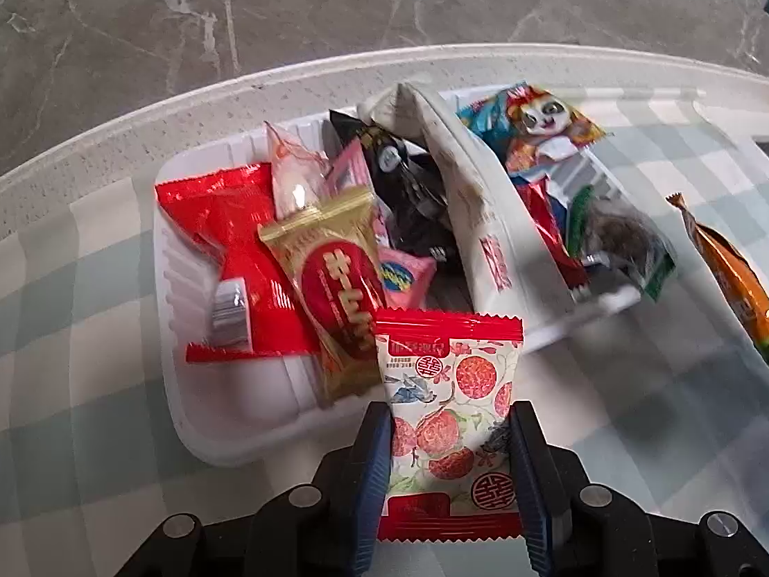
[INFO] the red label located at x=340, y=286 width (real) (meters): 0.031
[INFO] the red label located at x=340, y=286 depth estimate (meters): 0.167
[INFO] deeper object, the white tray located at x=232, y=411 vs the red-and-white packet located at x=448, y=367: white tray
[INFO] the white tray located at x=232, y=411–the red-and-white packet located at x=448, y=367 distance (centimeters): 11.5
